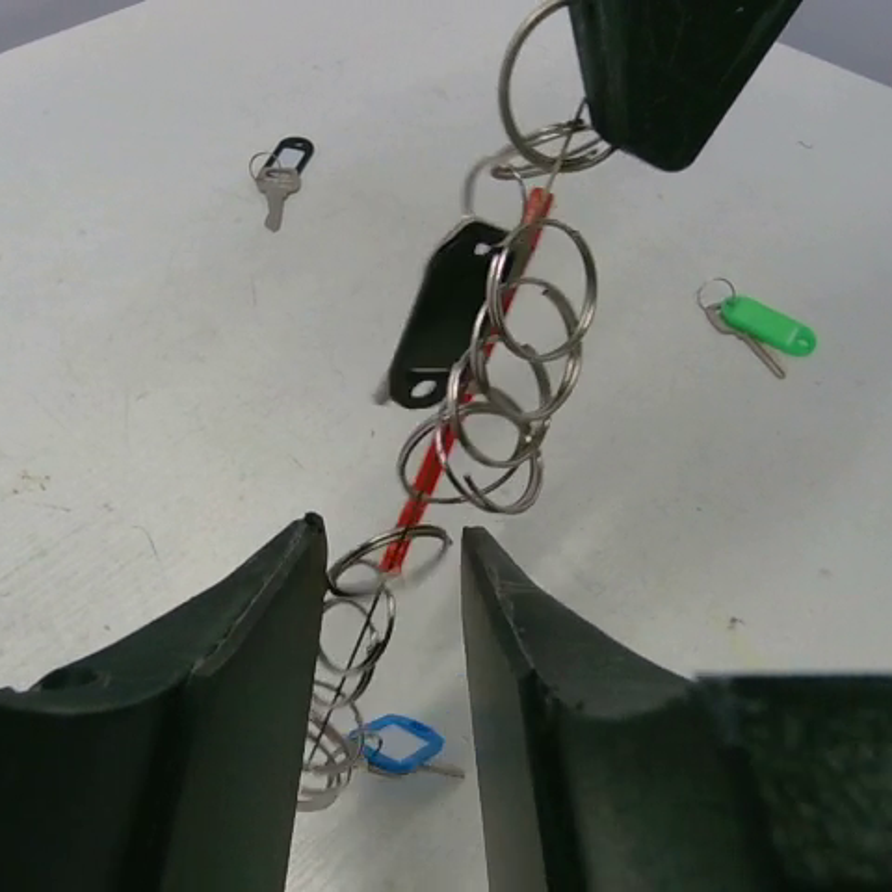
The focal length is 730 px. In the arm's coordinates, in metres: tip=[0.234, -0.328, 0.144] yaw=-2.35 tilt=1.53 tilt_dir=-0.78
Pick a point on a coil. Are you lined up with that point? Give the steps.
Coil: pixel (344, 688)
Going straight down, the gripper lands at: (389, 729)
Gap right in the picture ≈ -0.015 m
Gap up in the picture ≈ 0.014 m
Picture right, in the arm's axes = (cos(yaw), sin(yaw)) = (cos(-2.35), sin(-2.35)) = (-0.703, -0.711)
Picture up, in the arm's axes = (-sin(yaw), cos(yaw)) = (0.711, -0.703)
Move = gap right * picture right + gap up * picture up = -0.015 * (-0.703, -0.711) + 0.014 * (0.711, -0.703) = (0.020, 0.001) m
Goal = tip + move = (0.234, -0.328) + (0.020, 0.001) = (0.254, -0.327) m
Distance to move = sqrt(0.020^2 + 0.001^2) = 0.02002 m
Lined up (within 0.02 m)? 0.02002 >= 0.02, so no
